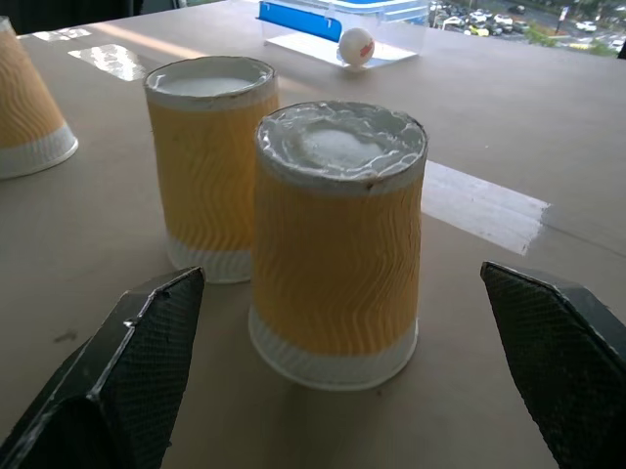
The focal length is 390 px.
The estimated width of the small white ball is 3.9 centimeters.
